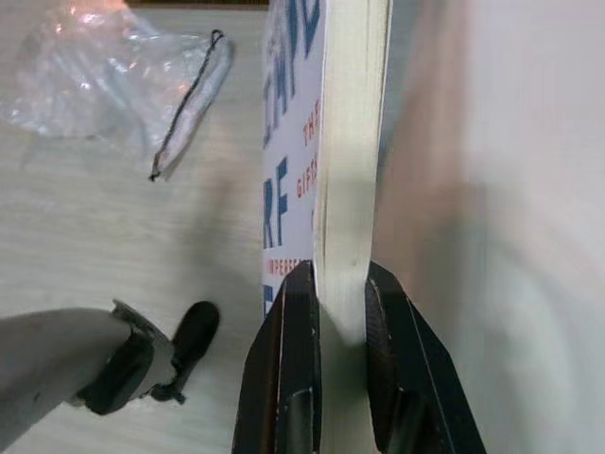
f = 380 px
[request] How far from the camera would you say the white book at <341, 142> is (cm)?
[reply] 8.7 centimeters
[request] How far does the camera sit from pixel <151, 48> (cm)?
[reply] 85.9 centimeters
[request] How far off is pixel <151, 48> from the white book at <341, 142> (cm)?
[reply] 92.8 centimeters
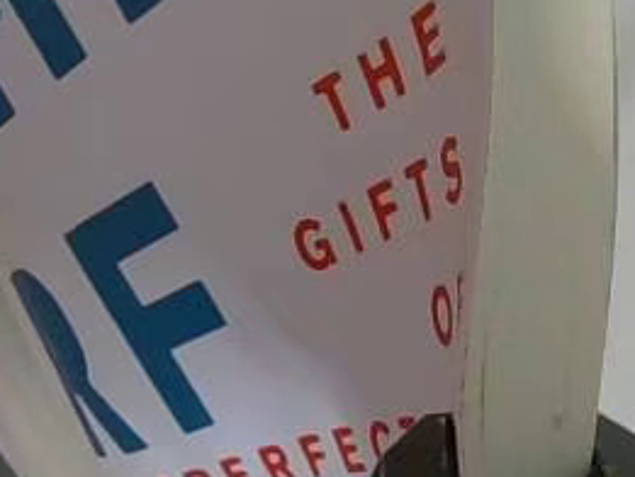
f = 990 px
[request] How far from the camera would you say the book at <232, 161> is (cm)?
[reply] 12.9 centimeters
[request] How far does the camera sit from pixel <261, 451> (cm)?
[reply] 14.3 centimeters
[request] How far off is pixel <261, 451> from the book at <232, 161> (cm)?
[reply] 4.3 centimeters
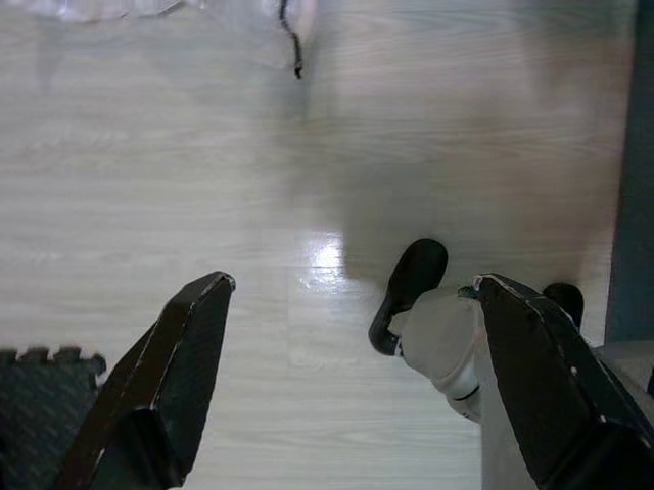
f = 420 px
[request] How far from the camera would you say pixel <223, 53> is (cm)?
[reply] 60.1 centimeters
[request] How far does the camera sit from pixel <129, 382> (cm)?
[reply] 6.9 centimeters
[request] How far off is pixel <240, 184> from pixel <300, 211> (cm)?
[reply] 10.2 centimeters
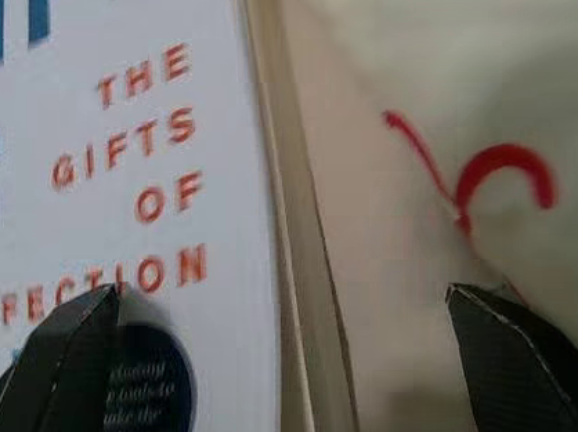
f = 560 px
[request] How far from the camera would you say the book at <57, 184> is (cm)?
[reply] 12.4 centimeters
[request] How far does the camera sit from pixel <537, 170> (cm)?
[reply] 7.6 centimeters
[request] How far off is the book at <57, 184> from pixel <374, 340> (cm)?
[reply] 7.8 centimeters
